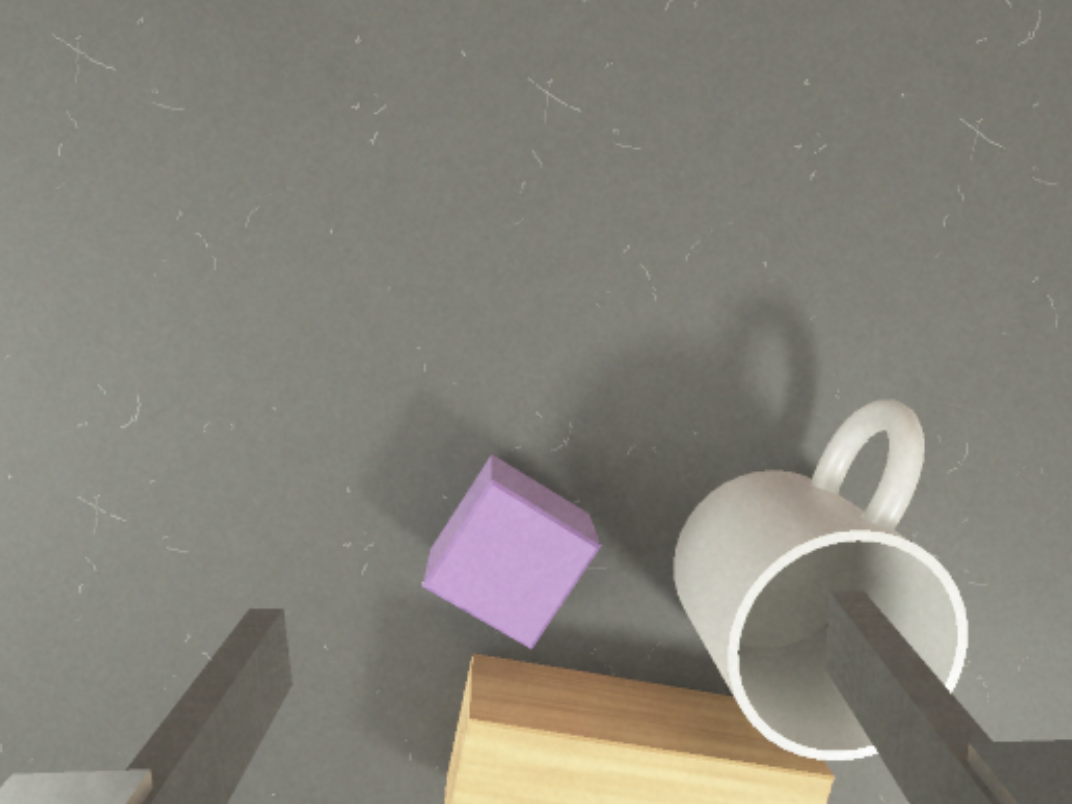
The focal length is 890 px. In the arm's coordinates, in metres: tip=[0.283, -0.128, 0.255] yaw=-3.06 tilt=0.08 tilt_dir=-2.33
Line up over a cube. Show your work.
Cube: at (512, 553)
Spot straight below the gripper: (524, 448)
Offset right in the image ≈ -0.006 m
Offset up in the image ≈ -0.027 m
Image right, in the arm's axes = (cos(yaw), sin(yaw)) = (cos(-3.06), sin(-3.06)) = (-0.997, -0.082)
Image up, in the arm's axes = (-sin(yaw), cos(yaw)) = (0.082, -0.997)
Move = offset right * image right + offset up * image up = -0.006 * (-0.997, -0.082) + (-0.027) * (0.082, -0.997) = (0.004, 0.027) m
Goal = tip + move = (0.283, -0.128) + (0.004, 0.027) = (0.287, -0.101) m
Distance to move = sqrt(0.004^2 + 0.027^2) = 0.027 m
Already lined up (within 0.02 m)? 0.027 >= 0.02, so no
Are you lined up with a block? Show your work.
Block: at (626, 788)
Spot straight below the gripper: (524, 448)
Offset right in the image ≈ 0.028 m
Offset up in the image ≈ -0.107 m
Image right, in the arm's axes = (cos(yaw), sin(yaw)) = (cos(-3.06), sin(-3.06)) = (-0.997, -0.082)
Image up, in the arm's axes = (-sin(yaw), cos(yaw)) = (0.082, -0.997)
Move = offset right * image right + offset up * image up = 0.028 * (-0.997, -0.082) + (-0.107) * (0.082, -0.997) = (-0.037, 0.104) m
Goal = tip + move = (0.283, -0.128) + (-0.037, 0.104) = (0.246, -0.024) m
Distance to move = sqrt((-0.037)^2 + 0.104^2) = 0.110 m
Lined up (within 0.02 m)? 0.110 >= 0.02, so no
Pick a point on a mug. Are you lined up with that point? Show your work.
Mug: at (794, 601)
Spot straight below the gripper: (524, 448)
Offset right in the image ≈ 0.101 m
Offset up in the image ≈ -0.063 m
Image right, in the arm's axes = (cos(yaw), sin(yaw)) = (cos(-3.06), sin(-3.06)) = (-0.997, -0.082)
Image up, in the arm's axes = (-sin(yaw), cos(yaw)) = (0.082, -0.997)
Move = offset right * image right + offset up * image up = 0.101 * (-0.997, -0.082) + (-0.063) * (0.082, -0.997) = (-0.106, 0.055) m
Goal = tip + move = (0.283, -0.128) + (-0.106, 0.055) = (0.177, -0.073) m
Distance to move = sqrt((-0.106)^2 + 0.055^2) = 0.119 m
Lined up (within 0.02 m)? 0.119 >= 0.02, so no
